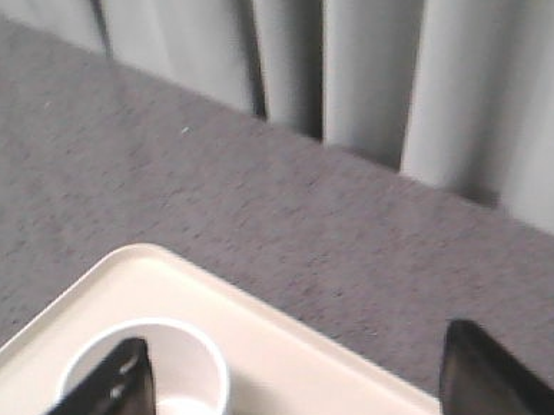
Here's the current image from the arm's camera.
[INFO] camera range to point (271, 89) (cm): 68
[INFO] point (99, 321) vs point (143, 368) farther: point (99, 321)
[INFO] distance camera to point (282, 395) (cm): 48
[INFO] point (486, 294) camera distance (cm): 54
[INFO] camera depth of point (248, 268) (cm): 56
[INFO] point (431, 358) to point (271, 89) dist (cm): 31
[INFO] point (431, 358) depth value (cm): 50
